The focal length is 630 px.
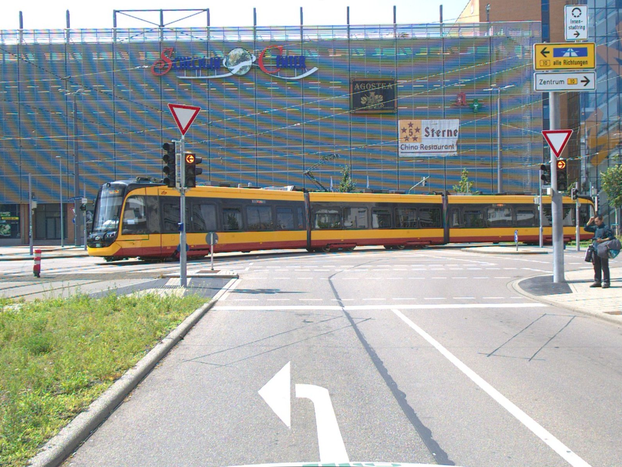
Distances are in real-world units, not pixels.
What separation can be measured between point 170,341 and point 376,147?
213ft

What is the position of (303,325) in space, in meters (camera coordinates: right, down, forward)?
(-0.12, 1.39, 10.05)

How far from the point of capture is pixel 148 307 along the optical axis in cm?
1007

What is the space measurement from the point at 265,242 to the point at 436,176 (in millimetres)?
42637

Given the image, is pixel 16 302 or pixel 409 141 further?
pixel 409 141

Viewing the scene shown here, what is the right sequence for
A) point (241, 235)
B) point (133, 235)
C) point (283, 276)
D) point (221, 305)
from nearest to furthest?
1. point (221, 305)
2. point (283, 276)
3. point (133, 235)
4. point (241, 235)

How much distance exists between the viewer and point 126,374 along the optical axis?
20.7ft

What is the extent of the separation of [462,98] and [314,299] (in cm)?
6187

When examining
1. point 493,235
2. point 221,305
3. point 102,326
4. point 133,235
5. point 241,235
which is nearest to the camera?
point 102,326

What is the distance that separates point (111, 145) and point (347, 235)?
43.8 metres

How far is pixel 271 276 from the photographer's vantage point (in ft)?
63.6

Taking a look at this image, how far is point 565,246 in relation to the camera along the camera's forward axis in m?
37.3

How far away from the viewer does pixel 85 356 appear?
681 centimetres

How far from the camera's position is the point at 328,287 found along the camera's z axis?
16336 mm

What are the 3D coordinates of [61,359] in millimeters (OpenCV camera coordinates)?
(-2730, 1315, 6901)

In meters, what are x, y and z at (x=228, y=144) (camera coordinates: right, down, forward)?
(-9.39, -9.62, 71.58)

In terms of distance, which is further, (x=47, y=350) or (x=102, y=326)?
(x=102, y=326)

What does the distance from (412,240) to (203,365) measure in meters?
33.6

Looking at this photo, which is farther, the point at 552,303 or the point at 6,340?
the point at 552,303

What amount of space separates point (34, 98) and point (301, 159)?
102 ft

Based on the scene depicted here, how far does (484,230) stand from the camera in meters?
42.2

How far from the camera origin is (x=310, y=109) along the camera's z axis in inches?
3069

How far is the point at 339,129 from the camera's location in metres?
71.4
